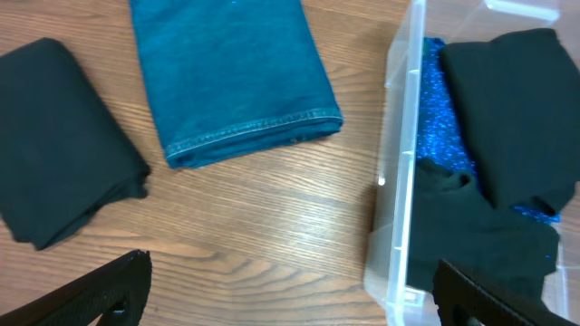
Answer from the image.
<question>Find the distance between the container located at (458, 21) and the camera.</question>
<answer>About 36.5cm from the camera.</answer>
<question>What distance along the pointing axis separates the jaws from the blue cloth located at (242, 100)?</question>
<answer>Estimated 26.2cm.</answer>
<question>What's the horizontal offset of the container located at (458, 21) from the tool tip in this view?</question>
<answer>About 20.9cm to the right, I think.</answer>
<question>Homework: given the wrist camera view, must the robot's hand move up or down to point directly at the container located at (458, 21)?</question>
<answer>Up from the camera's view.</answer>
